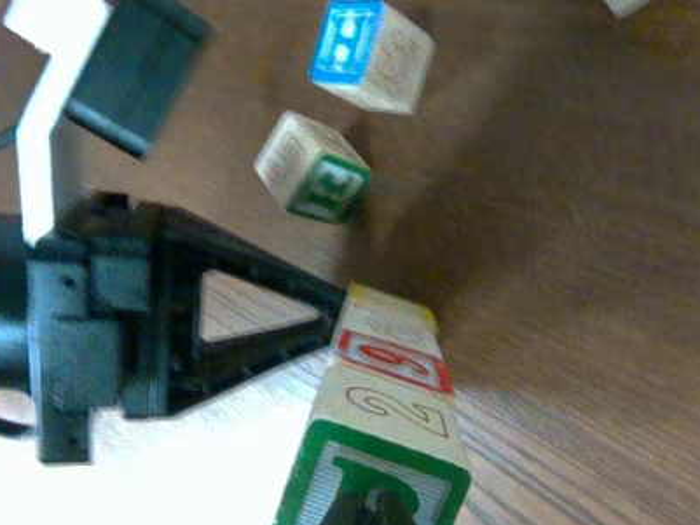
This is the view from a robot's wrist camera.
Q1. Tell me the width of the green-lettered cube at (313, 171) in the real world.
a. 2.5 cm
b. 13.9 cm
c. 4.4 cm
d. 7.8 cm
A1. c. 4.4 cm

